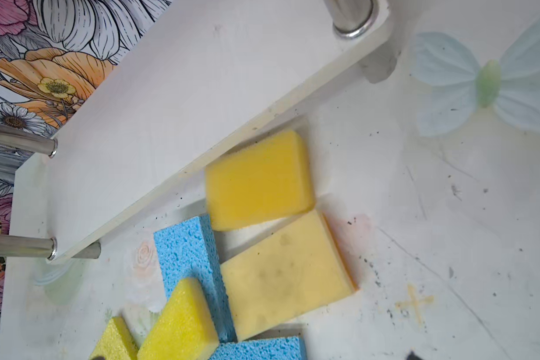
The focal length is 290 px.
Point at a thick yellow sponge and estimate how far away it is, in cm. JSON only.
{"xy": [258, 184], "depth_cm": 28.5}
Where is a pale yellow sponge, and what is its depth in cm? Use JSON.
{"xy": [284, 277], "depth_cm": 25.7}
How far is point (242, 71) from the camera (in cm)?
26.3
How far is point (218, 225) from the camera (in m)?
0.31
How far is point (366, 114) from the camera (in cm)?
26.0
